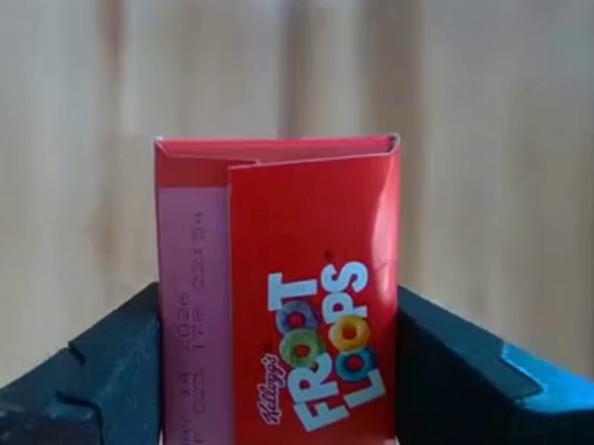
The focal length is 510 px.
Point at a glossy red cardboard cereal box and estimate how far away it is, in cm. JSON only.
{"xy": [276, 207], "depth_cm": 8.4}
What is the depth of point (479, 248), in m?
0.305
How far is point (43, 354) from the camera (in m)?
0.275
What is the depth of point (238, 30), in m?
0.286
